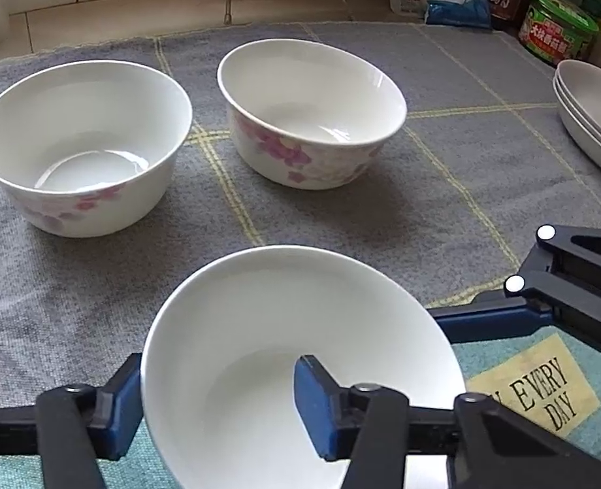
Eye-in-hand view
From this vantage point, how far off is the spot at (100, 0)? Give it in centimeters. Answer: Roughly 43.2 centimeters
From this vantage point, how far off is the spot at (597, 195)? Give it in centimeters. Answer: Roughly 37.6 centimeters
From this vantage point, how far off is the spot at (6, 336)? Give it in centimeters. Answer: Roughly 18.2 centimeters
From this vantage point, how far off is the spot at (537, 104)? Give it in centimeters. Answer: Roughly 46.2 centimeters
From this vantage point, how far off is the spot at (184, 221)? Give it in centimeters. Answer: Roughly 25.6 centimeters
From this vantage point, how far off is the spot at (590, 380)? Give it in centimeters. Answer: Roughly 24.6 centimeters
